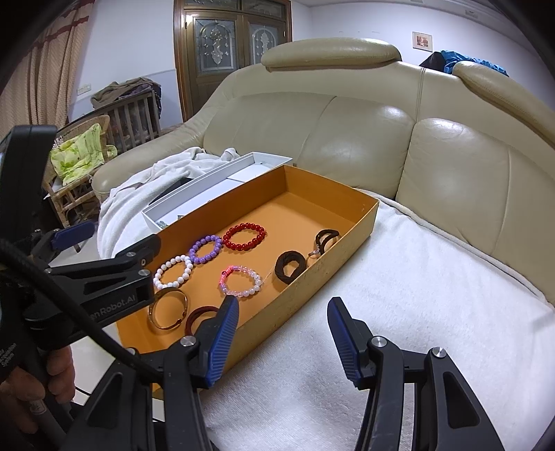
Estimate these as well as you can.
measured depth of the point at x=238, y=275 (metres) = 0.27
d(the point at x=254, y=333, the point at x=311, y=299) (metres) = 0.09
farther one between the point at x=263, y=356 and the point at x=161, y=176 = point at x=161, y=176
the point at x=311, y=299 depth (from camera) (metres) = 0.25
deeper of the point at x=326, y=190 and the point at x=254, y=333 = point at x=326, y=190
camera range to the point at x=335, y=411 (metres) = 0.15
